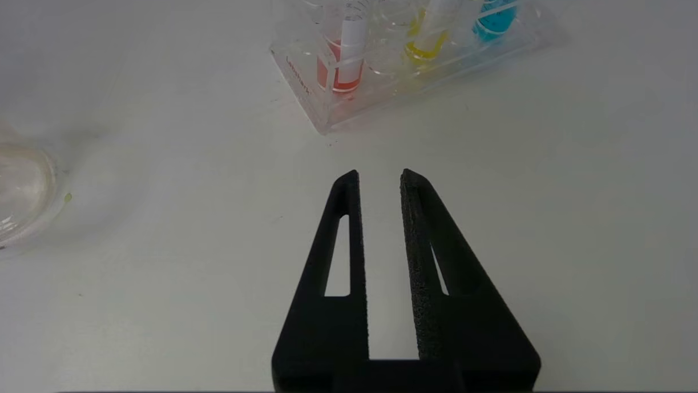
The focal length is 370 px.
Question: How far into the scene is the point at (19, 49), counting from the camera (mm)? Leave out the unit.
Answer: 271

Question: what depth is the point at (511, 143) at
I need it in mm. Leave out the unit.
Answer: 311

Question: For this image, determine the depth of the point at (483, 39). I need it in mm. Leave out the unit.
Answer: 322

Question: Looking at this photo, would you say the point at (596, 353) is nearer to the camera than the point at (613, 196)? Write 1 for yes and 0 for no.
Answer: 1

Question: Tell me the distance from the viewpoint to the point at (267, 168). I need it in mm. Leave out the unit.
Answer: 268

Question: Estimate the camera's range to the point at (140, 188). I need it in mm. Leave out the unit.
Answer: 248

